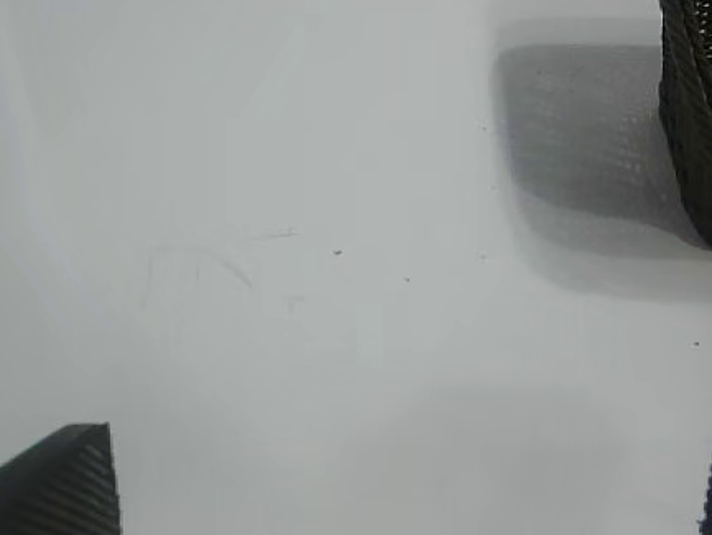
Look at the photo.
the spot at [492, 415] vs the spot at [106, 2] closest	spot at [492, 415]
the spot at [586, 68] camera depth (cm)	55
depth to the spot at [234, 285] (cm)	44
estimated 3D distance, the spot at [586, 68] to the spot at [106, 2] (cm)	33
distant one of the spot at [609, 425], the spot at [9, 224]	spot at [9, 224]
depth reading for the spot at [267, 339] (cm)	42
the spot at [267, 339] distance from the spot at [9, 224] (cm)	16
